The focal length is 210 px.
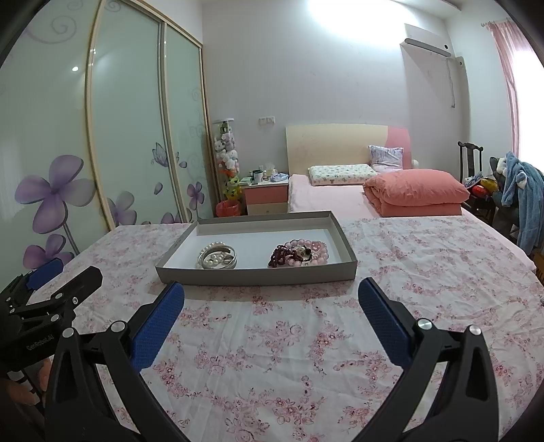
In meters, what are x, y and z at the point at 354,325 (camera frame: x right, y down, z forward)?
(0.100, 0.126, 0.218)

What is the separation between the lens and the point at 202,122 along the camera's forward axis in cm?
205.8

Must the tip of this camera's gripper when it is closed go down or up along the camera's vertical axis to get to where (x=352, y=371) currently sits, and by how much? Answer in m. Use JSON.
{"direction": "down", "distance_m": 0.116}

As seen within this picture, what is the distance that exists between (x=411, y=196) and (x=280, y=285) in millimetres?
1131

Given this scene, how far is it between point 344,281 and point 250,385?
7.97 inches

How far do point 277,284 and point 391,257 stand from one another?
20.8 cm

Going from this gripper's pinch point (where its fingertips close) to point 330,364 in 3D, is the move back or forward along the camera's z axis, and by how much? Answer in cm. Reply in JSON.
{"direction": "forward", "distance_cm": 4.5}

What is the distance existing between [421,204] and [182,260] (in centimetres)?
128.6

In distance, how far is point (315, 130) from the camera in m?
2.081

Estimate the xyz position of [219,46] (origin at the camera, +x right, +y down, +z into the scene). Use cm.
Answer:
(-62.7, -207.5, 180.1)

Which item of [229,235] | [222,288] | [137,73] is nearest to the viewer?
[222,288]

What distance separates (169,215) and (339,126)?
1.897 m

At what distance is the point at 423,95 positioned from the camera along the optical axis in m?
1.741

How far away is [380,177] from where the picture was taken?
4.110ft

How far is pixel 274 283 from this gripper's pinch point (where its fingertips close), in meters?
0.181

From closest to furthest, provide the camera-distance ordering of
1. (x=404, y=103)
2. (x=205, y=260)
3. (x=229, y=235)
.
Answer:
(x=205, y=260) < (x=229, y=235) < (x=404, y=103)

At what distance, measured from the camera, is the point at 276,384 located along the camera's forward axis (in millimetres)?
161

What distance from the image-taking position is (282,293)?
11.34 inches

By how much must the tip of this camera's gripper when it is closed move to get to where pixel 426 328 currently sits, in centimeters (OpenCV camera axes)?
(5.7, 0.4, -7.5)

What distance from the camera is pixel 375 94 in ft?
6.132

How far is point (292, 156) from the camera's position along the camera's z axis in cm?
219.9

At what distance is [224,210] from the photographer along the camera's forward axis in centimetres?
211.9

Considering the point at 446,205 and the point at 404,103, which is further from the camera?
the point at 404,103

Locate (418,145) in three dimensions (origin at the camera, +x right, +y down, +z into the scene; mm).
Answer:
(1817, -937, 2003)

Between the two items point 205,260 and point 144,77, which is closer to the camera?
point 205,260

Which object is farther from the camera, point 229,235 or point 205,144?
point 205,144

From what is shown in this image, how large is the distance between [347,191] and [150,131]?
1.622m
